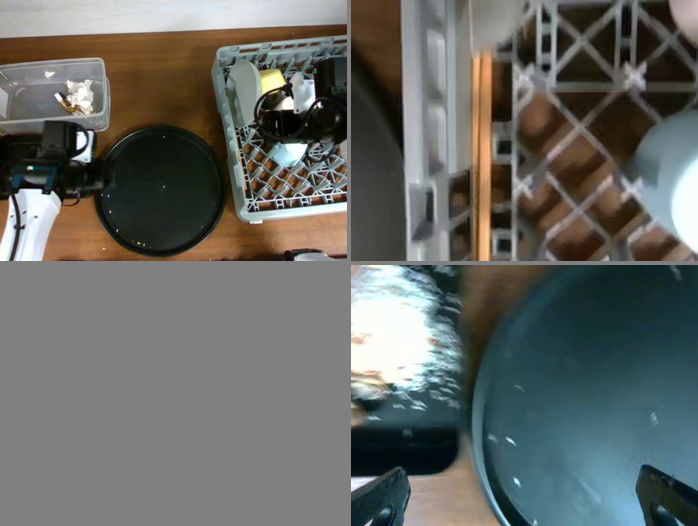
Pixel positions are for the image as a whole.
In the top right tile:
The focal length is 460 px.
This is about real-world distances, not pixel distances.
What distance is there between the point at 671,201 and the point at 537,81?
0.131 m

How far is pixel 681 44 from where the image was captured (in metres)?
0.296

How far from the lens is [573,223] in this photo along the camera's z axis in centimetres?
31.8

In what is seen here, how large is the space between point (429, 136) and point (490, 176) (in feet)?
0.247

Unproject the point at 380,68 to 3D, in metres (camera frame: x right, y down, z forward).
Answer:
(-0.106, -0.045, 0.336)

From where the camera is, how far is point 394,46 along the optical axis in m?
0.334

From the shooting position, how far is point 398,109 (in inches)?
13.17

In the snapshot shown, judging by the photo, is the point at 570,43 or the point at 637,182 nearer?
the point at 637,182

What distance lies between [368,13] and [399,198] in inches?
5.39

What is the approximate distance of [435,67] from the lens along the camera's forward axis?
253 millimetres

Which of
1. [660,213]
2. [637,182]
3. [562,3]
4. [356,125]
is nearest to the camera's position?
[660,213]

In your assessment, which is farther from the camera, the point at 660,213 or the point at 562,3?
the point at 562,3

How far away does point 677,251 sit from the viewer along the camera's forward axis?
30.9 centimetres

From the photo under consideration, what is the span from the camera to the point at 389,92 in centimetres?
33.5

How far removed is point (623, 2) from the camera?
29.7cm

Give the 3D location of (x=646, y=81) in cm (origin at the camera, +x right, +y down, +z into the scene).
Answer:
(7.8, -3.1, 30.2)

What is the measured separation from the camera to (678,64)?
0.985 feet

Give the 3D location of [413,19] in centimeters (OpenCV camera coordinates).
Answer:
(-5.5, -5.5, 23.0)

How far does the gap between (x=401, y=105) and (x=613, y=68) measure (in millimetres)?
153

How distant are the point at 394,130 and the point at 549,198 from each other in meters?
0.122

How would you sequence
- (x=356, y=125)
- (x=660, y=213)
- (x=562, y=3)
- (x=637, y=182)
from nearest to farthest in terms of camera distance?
(x=660, y=213) → (x=637, y=182) → (x=562, y=3) → (x=356, y=125)

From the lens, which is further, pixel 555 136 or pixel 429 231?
pixel 555 136

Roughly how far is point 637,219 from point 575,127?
7.6 cm
